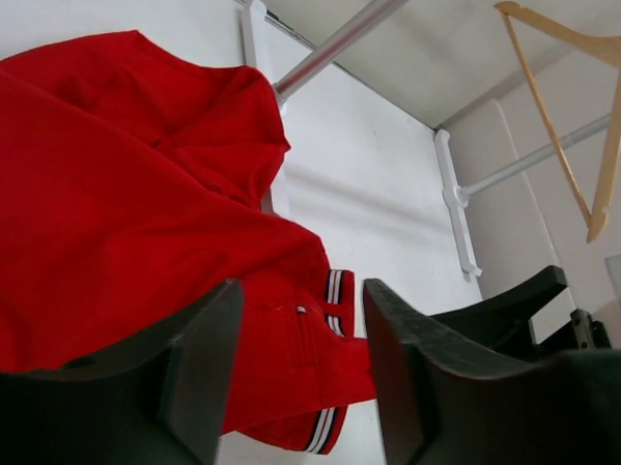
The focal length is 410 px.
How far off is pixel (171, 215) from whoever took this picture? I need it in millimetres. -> roughly 317 millimetres
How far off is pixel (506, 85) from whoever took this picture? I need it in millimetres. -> roughly 913 millimetres
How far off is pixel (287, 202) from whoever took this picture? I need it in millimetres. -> roughly 490 millimetres
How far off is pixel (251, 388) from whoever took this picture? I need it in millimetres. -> roughly 257 millimetres
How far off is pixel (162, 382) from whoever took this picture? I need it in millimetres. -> roughly 75 millimetres
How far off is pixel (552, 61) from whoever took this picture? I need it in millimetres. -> roughly 863 millimetres
